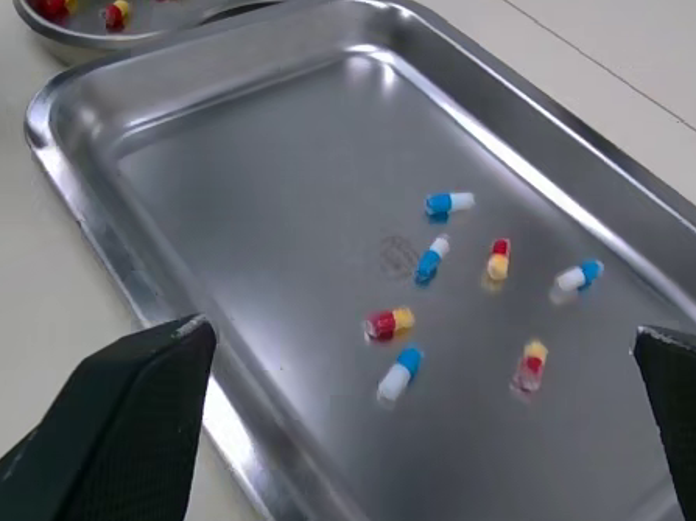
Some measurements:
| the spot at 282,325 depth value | 232 mm |
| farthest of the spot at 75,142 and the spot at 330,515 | the spot at 75,142 |
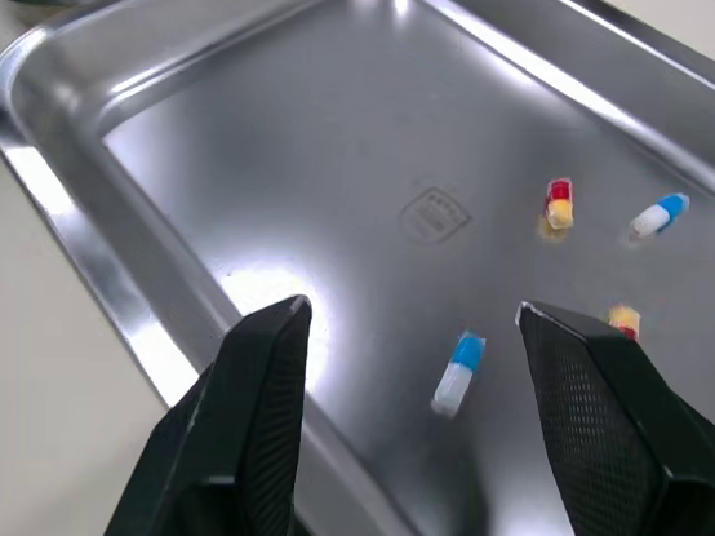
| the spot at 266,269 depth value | 166 mm |
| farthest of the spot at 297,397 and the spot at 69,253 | the spot at 69,253 |
